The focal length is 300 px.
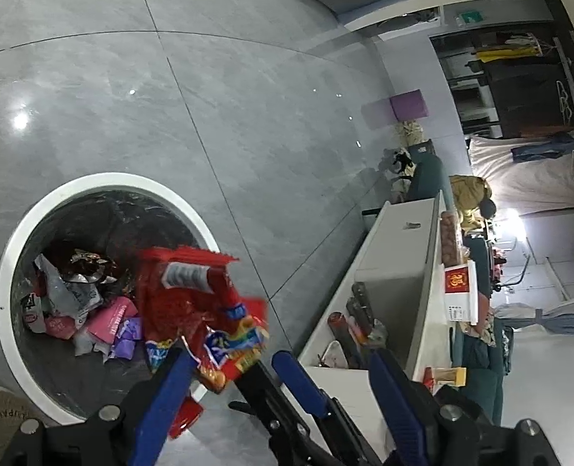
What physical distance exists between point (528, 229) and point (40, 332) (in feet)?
14.338

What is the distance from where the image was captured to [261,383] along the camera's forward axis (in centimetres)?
14.3

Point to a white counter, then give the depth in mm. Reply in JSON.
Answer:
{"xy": [397, 255], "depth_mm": 947}

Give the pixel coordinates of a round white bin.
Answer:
(10,285)

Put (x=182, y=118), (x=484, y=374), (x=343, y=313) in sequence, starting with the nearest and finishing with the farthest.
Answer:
(x=182, y=118)
(x=343, y=313)
(x=484, y=374)

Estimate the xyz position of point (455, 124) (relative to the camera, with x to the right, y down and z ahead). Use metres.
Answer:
(2.060, -1.409, 3.144)

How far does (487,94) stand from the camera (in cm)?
287.7

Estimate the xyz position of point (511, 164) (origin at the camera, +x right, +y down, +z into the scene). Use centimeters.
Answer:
(277.1, -95.9, 292.7)

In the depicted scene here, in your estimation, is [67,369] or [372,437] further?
[372,437]

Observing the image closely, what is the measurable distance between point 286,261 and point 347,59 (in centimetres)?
174.3

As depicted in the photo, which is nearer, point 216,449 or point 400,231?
point 216,449

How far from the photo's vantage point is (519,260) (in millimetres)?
2876

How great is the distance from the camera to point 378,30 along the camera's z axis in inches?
100.80

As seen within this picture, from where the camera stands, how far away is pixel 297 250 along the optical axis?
3.173ft

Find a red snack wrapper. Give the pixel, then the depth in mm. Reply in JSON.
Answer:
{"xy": [206, 314], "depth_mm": 129}

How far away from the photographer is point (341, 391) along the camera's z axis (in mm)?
535

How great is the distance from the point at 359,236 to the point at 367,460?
1317mm

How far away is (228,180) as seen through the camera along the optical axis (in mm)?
760

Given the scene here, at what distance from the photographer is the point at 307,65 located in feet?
4.273

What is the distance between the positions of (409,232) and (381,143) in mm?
1280
